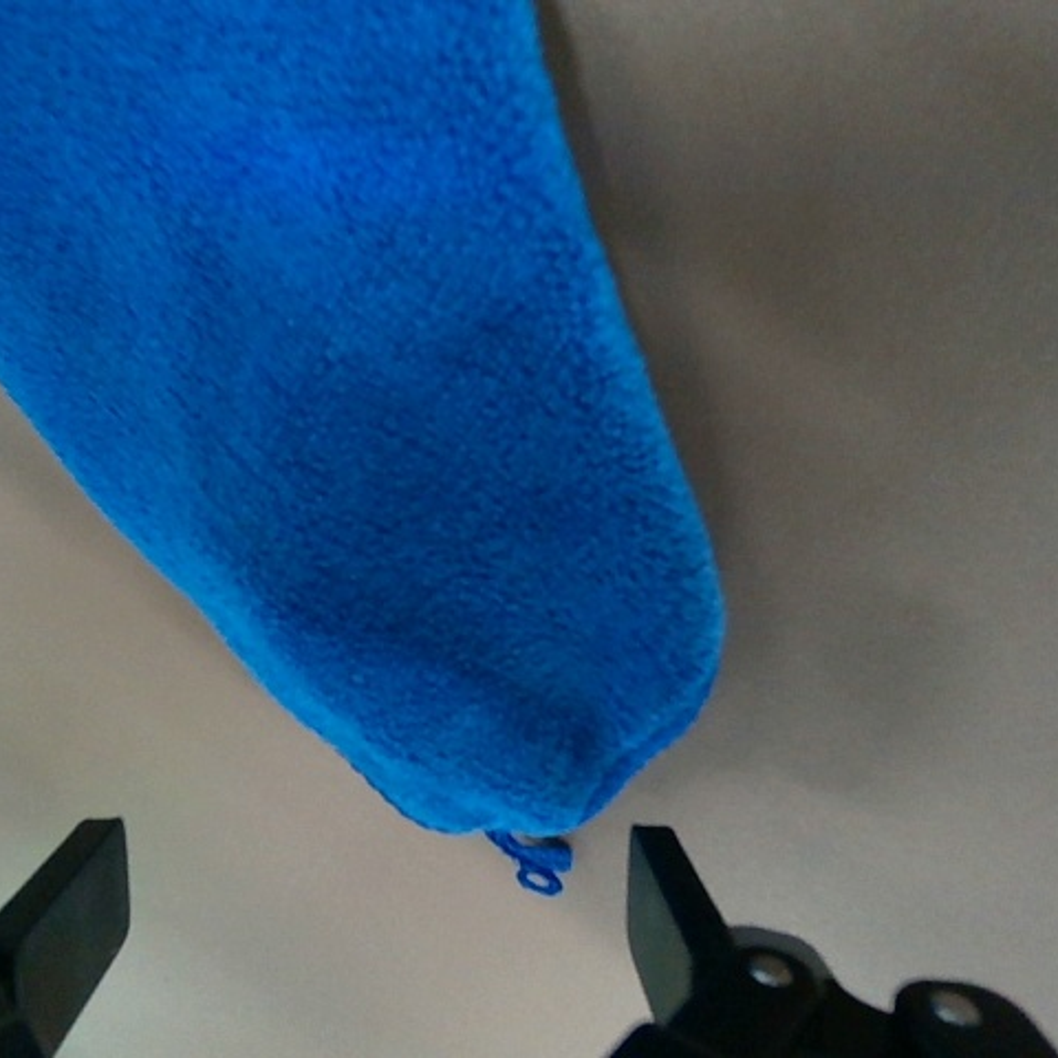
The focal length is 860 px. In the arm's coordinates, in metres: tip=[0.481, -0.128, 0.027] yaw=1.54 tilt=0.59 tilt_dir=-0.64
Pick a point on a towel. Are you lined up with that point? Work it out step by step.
Towel: at (267, 252)
Spot straight below the gripper: (396, 820)
Error right in the picture ≈ -0.020 m
Error up in the picture ≈ 0.106 m
Picture right, in the arm's axes = (cos(yaw), sin(yaw)) = (cos(1.54), sin(1.54)) = (0.031, 1.000)
Picture up, in the arm's axes = (-sin(yaw), cos(yaw)) = (-1.000, 0.031)
Move = error right × picture right + error up × picture up = -0.020 × (0.031, 1.000) + 0.106 × (-1.000, 0.031) = (-0.107, -0.017) m
Target = tip + move = (0.481, -0.128) + (-0.107, -0.017) = (0.374, -0.145) m
Length of the move = √((-0.107)² + (-0.017)²) = 0.108 m
Lined up (within 0.02 m)? 0.108 ≥ 0.02, so no
